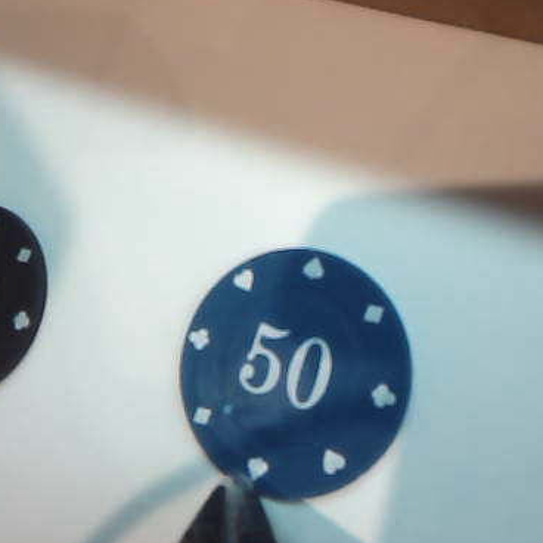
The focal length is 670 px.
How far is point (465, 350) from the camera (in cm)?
10.2
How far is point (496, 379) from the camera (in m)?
0.10
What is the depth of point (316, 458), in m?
0.10
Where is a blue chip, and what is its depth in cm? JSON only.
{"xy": [297, 354], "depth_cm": 11.0}
